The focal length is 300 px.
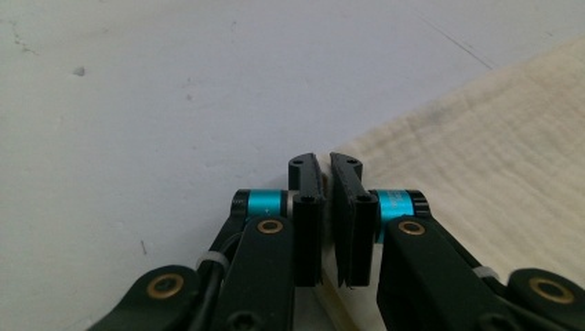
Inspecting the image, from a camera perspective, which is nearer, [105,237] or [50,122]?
[105,237]

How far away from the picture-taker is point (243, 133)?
13.2cm

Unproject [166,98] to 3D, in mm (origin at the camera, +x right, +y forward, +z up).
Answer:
(-60, 141, 32)

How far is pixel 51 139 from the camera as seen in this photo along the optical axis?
0.126 metres

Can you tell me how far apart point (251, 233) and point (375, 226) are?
0.109 feet

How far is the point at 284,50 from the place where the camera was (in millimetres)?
164

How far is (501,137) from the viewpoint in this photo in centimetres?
13.8

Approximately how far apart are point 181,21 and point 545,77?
20.7 centimetres

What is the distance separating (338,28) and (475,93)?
0.084 m

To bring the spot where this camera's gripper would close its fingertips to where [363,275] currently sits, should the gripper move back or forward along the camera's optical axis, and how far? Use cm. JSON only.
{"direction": "back", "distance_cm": 3.4}

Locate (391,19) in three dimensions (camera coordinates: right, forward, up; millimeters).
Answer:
(61, 185, 90)

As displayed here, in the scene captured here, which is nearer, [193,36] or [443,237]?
[443,237]

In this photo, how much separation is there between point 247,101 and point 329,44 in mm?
62

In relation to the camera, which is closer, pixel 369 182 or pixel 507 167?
pixel 369 182

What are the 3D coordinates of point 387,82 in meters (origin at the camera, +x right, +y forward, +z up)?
(0.049, 0.154, 0.043)

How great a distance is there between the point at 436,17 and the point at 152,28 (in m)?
0.174

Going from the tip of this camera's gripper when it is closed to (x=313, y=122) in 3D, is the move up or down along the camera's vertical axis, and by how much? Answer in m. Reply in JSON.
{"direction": "up", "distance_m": 0.027}

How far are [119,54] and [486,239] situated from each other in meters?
0.191

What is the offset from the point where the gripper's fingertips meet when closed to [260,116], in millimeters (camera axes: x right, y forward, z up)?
(-25, 24, 30)

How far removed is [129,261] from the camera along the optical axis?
0.101 m

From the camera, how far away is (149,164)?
0.121 m

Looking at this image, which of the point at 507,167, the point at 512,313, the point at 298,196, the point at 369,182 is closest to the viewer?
the point at 512,313

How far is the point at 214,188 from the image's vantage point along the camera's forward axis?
0.384 ft

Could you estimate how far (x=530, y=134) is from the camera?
0.458 ft

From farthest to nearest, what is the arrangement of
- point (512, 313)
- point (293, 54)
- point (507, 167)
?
1. point (293, 54)
2. point (507, 167)
3. point (512, 313)

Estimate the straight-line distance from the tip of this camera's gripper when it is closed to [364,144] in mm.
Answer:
33

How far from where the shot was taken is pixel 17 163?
0.119 metres
